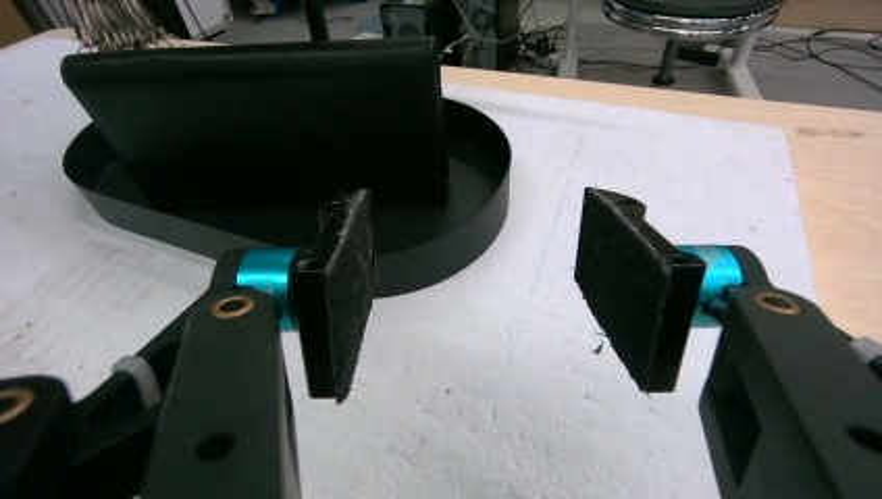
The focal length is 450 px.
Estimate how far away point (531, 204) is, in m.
0.263
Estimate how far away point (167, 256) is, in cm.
25.4
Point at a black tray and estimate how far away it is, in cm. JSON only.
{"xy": [421, 254], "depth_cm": 20.6}
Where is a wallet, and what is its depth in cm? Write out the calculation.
Location: (244, 127)
Endpoints: (103, 133), (444, 120)
Size in the image = √((444 − 103)² + (133 − 120)²) = 341 px
True size ≈ 18.6 cm
Distance from the camera = focal length × true size ÷ size in the image = 450 × 18.6 ÷ 341 = 24.5 cm
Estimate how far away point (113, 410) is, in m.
0.066
